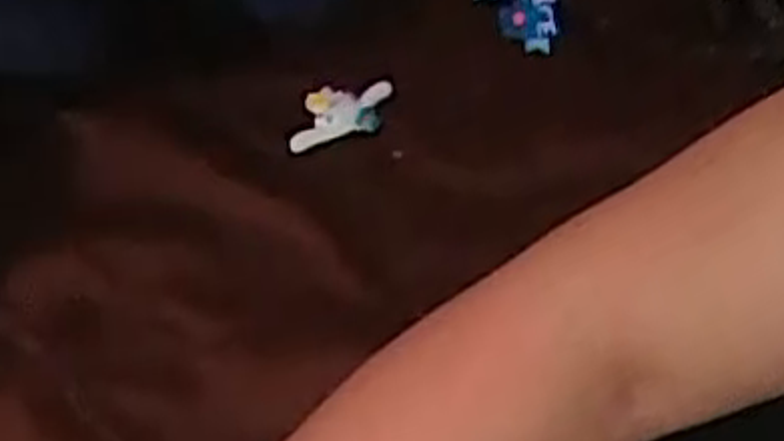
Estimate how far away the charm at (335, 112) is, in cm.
69.0
